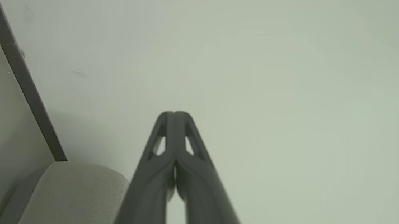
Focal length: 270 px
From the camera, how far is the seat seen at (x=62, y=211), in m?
0.680
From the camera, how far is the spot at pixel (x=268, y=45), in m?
0.735
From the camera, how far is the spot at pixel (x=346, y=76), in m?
0.734
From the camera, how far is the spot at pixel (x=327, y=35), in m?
0.701
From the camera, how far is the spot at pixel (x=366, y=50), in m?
0.700
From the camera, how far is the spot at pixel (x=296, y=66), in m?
0.766
